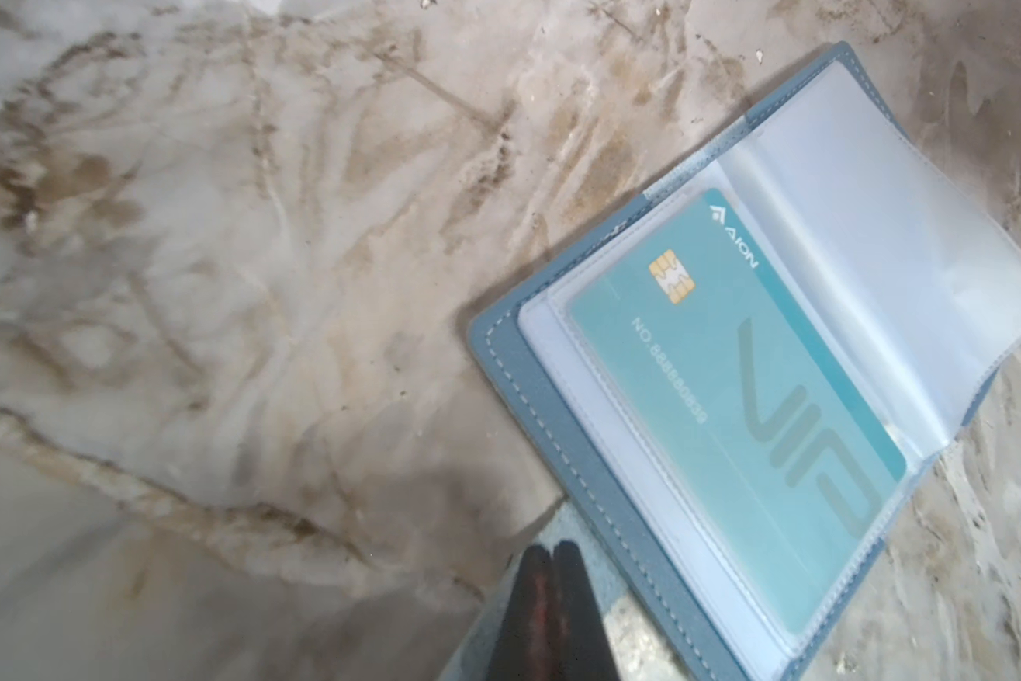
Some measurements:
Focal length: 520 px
Query: Tell me how far into the scene the teal credit card @ (784, 461) sits, measured from the camera. Use cm. Leave out the unit.
Result: 12.6
Query: The teal credit card @ (784, 461), length end to end (cm)? Leave out the unit.
Result: 8.7
